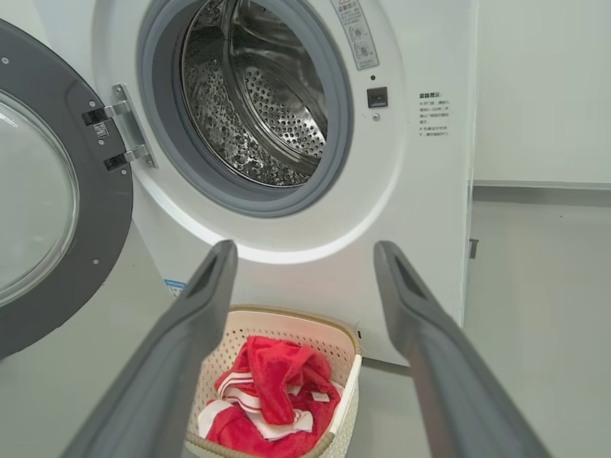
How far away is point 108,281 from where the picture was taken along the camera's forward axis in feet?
3.337

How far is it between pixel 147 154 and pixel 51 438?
1.769 feet

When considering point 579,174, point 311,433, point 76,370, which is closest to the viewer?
point 311,433

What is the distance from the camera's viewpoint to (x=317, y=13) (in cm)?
37.0

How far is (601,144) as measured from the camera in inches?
32.16

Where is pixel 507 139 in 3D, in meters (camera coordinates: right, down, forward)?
(0.493, -0.220, 0.890)

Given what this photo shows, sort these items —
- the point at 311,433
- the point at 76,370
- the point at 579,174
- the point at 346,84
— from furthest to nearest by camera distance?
the point at 579,174 > the point at 76,370 > the point at 311,433 > the point at 346,84

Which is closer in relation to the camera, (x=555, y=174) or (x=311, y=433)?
(x=311, y=433)

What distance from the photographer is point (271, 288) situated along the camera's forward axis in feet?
1.942

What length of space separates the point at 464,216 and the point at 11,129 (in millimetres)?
528

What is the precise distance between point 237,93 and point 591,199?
97.4 cm

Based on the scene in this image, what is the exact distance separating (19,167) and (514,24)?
0.930m

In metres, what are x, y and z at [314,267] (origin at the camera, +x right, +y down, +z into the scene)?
(0.011, 0.056, 0.529)

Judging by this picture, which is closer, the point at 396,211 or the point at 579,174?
the point at 396,211

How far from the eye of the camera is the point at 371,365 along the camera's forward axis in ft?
2.049

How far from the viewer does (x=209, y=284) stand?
3.53 inches

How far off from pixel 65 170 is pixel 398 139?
42.6cm

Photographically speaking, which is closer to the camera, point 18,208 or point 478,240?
point 18,208

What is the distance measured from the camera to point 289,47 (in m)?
0.741

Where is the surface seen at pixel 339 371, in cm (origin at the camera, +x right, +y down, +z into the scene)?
(5.1, 22.1, 54.4)

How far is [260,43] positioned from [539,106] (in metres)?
0.645

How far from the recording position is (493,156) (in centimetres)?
92.4

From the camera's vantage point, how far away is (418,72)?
0.347m
